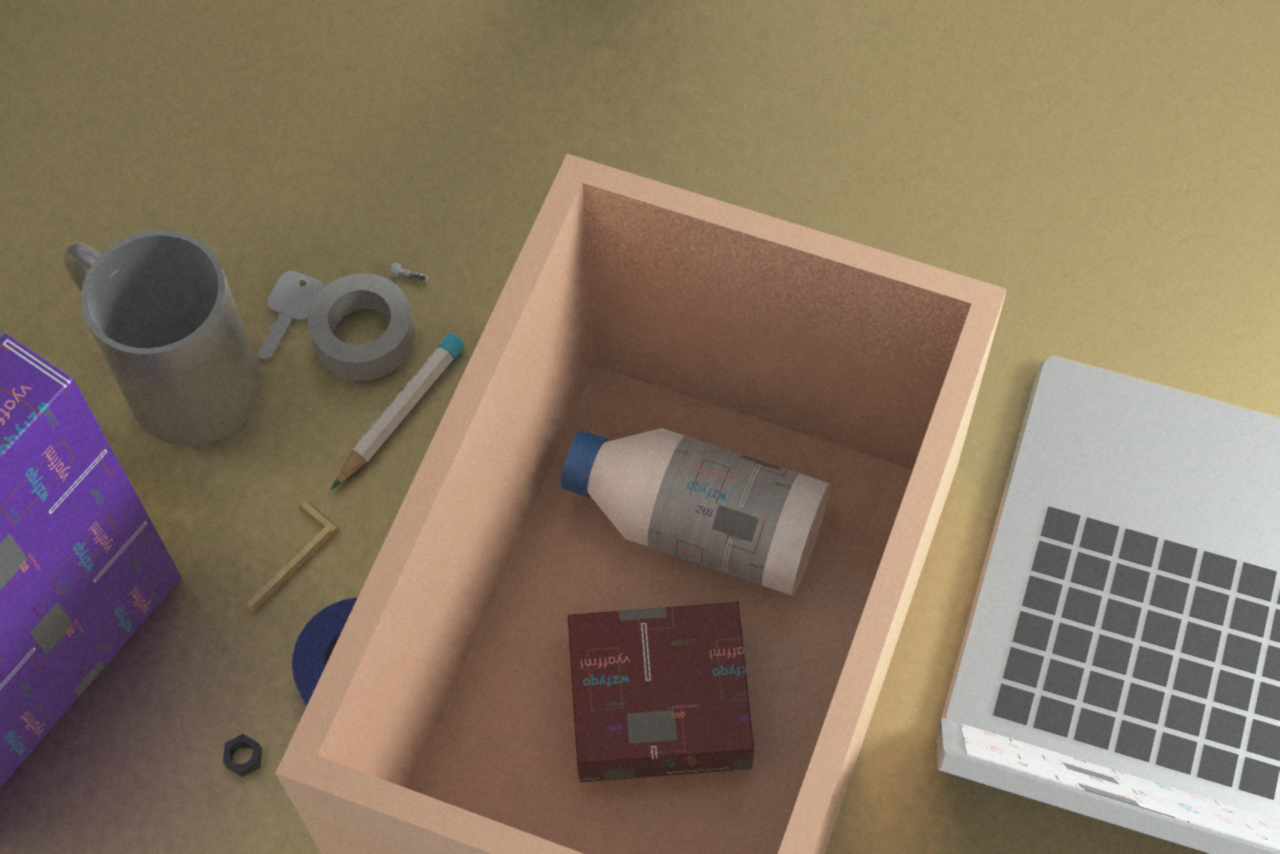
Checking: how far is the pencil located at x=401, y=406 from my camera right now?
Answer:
1.035 meters
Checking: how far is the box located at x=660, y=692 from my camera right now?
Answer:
0.943 meters
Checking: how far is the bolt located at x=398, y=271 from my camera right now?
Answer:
1.077 meters
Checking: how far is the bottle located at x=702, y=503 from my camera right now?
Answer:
0.958 meters
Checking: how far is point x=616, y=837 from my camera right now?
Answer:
0.942 meters
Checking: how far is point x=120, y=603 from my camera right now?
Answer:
0.964 meters
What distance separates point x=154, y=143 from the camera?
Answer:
1.121 meters
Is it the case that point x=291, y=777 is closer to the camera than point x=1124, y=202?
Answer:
Yes
